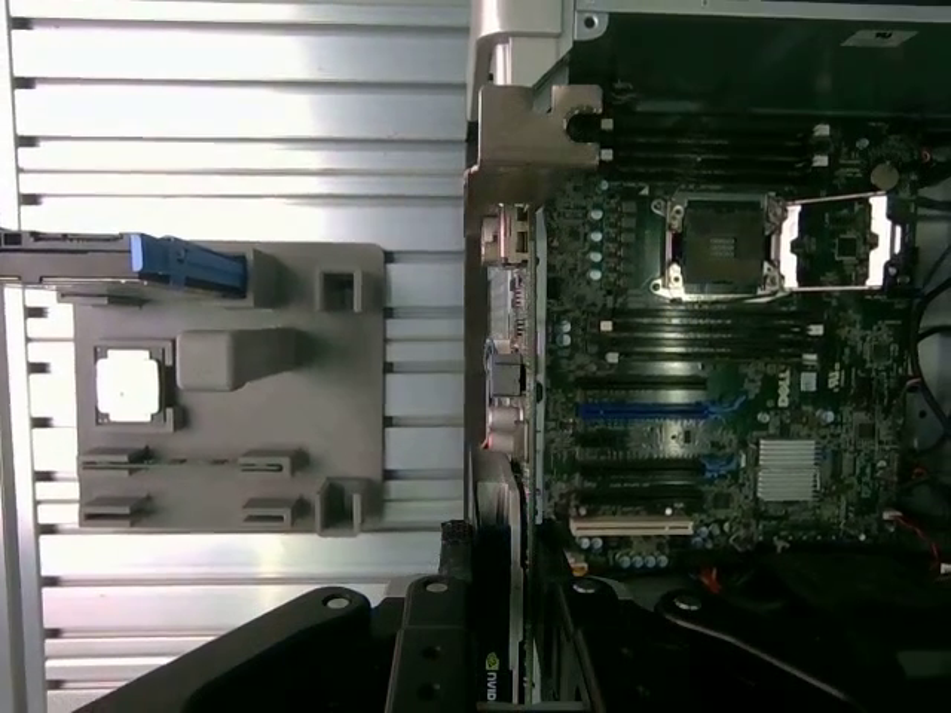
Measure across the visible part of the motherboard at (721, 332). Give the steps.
Real span ≈ 30.4 cm
Edges: (711, 552), (732, 120)
Apparent span = √((732 - 711)² + (552 - 120)²) = 433 px
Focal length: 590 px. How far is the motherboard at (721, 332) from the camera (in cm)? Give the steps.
Depth = focal length × real span / apparent span = 590 × 30.4 / 433 = 41.4 cm
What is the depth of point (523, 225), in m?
0.140
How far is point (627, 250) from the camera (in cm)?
40.5
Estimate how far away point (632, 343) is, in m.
0.411
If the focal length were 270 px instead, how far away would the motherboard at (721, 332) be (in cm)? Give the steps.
Depth = focal length × real span / apparent span = 270 × 30.4 / 433 = 19.0 cm
